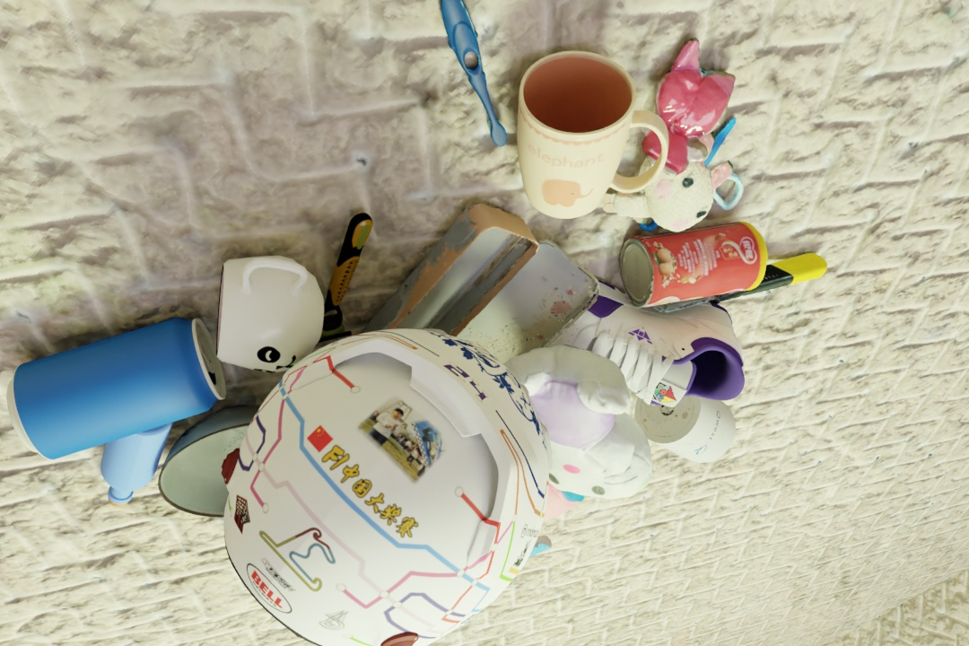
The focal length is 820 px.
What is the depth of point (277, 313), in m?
0.584
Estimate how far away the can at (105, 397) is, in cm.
65.0
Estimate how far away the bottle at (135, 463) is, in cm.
74.2
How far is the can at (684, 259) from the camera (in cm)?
77.4
